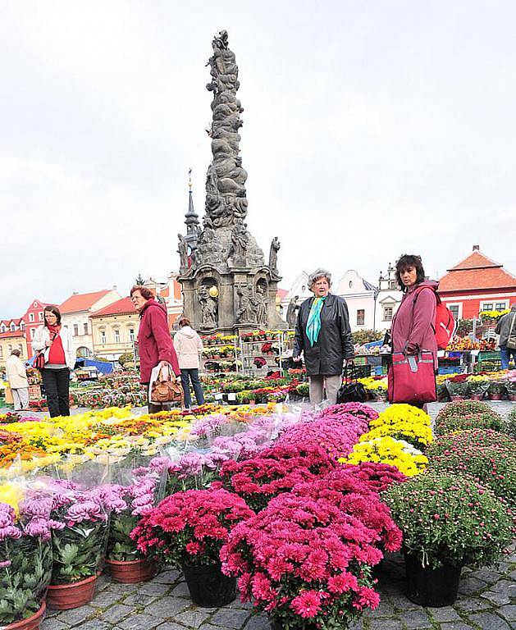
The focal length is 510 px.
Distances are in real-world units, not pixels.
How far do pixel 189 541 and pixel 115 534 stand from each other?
713 mm

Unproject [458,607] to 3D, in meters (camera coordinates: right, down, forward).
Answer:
(1.12, 1.64, 2.89)

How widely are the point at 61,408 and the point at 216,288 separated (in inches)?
563

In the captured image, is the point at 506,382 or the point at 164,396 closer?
the point at 164,396

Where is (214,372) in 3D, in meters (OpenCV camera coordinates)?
(-1.57, 2.09, 18.62)

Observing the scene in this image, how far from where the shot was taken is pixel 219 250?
2238 centimetres

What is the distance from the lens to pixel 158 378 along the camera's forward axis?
5930 millimetres

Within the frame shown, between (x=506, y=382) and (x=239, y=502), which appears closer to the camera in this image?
(x=239, y=502)

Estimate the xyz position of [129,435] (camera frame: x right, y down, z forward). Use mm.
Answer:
(-1222, 1140, 4883)

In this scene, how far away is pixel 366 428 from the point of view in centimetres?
507

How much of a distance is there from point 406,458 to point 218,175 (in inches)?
832

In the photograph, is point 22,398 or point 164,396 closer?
point 164,396

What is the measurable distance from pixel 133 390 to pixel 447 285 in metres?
35.6

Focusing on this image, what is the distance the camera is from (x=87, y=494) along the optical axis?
127 inches

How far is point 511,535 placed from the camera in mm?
2891

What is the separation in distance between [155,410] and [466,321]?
3905 centimetres

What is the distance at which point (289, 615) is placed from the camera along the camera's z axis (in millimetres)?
2188

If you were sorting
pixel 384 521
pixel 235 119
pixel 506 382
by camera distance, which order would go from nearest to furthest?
pixel 384 521, pixel 506 382, pixel 235 119

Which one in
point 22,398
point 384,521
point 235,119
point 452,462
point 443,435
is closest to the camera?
point 384,521

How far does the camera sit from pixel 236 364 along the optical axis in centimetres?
1839

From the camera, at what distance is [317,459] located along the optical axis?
3.80 metres

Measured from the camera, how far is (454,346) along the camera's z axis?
1866cm

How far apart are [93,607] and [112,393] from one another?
12271 mm
